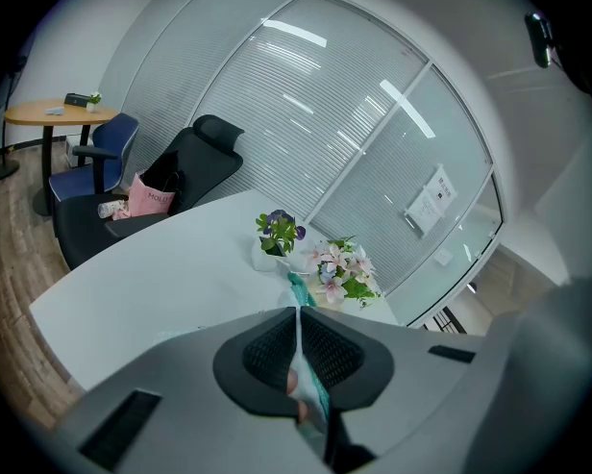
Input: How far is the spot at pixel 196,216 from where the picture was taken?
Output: about 36.1 cm
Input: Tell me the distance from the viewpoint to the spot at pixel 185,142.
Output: about 63.5 cm
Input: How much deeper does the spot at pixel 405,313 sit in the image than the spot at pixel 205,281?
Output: about 111.0 cm
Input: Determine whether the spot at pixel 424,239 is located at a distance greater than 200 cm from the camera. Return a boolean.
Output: false
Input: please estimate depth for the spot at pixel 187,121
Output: about 70.4 cm
